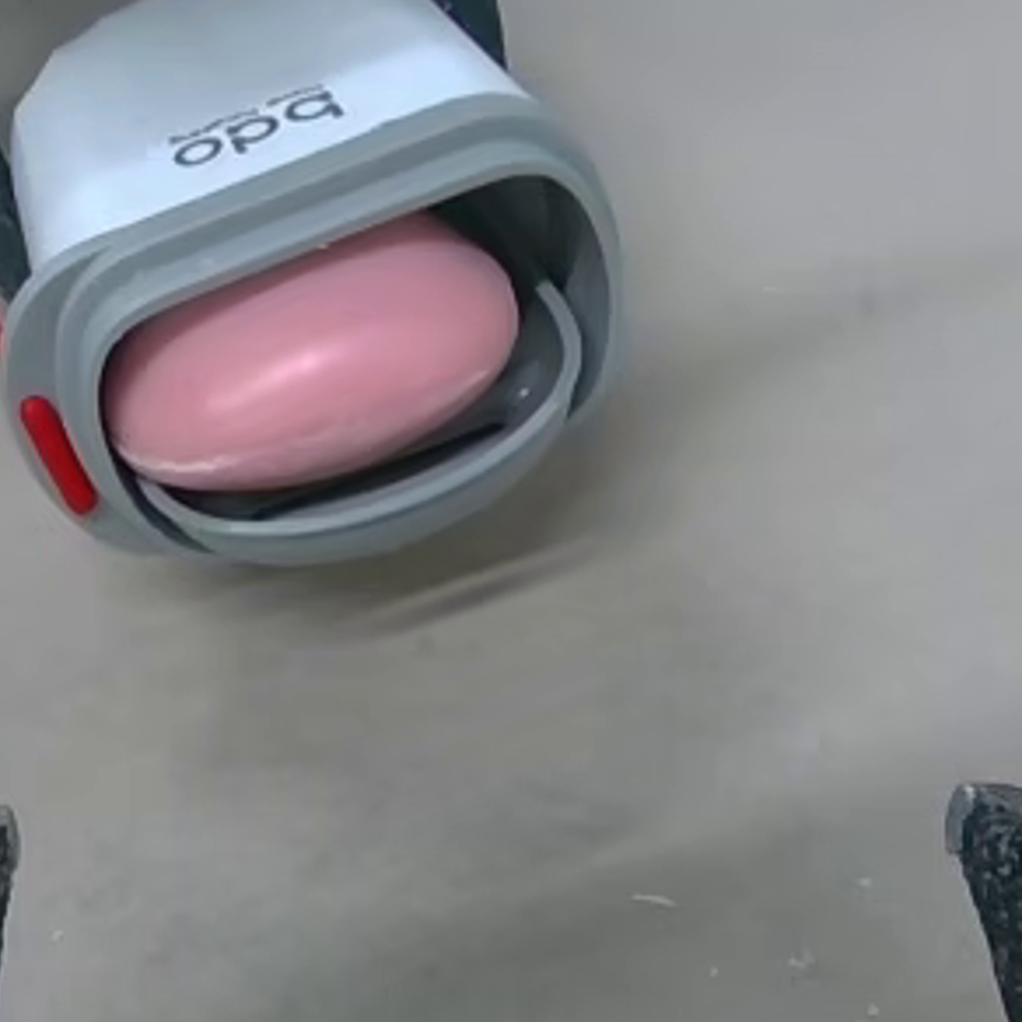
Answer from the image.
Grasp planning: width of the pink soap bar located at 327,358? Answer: My estimate is 0.9 inches.
